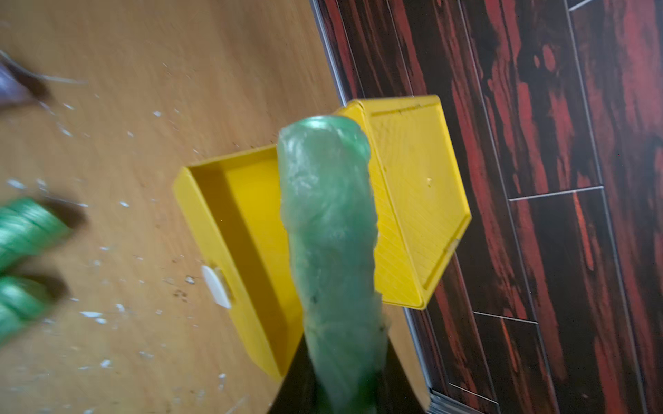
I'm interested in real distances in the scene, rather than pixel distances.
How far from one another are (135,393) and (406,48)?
24.02 inches

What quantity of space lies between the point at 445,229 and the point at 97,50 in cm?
43.6

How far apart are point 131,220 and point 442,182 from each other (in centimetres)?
36.5

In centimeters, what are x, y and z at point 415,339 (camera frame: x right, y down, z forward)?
(21.4, 33.8, 62.4)

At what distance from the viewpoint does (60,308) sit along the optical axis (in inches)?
8.14

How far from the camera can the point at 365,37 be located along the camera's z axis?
0.500m

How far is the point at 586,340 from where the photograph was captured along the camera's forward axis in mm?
392

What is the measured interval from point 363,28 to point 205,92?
36.1 cm

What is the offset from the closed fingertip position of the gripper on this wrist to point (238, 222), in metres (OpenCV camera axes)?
(-0.107, -0.034, 0.158)

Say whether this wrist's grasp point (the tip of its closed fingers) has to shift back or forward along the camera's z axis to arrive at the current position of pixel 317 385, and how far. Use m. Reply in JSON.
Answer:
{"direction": "back", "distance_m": 0.029}

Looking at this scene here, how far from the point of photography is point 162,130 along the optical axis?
0.282 m

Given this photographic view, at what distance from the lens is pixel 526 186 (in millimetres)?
385

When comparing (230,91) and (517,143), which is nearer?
(230,91)

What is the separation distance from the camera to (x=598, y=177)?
0.327 meters

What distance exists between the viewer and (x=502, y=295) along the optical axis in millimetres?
458

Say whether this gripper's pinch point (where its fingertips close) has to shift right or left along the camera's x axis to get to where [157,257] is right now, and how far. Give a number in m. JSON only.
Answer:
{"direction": "left", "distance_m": 0.201}

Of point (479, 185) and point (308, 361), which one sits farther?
point (479, 185)

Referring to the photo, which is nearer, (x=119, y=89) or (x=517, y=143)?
(x=119, y=89)

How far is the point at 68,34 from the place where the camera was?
0.778ft

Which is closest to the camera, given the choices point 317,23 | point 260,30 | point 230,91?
point 230,91

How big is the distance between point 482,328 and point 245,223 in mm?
542

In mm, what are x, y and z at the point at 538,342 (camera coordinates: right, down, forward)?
(386, 245, 441)

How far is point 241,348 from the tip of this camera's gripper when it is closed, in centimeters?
27.8

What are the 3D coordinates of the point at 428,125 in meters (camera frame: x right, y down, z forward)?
(0.119, -0.095, 0.299)

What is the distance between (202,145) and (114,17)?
154 millimetres

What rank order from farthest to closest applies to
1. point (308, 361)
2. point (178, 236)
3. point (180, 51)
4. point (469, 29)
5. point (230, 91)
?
point (469, 29) → point (230, 91) → point (180, 51) → point (178, 236) → point (308, 361)

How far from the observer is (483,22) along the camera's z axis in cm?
36.3
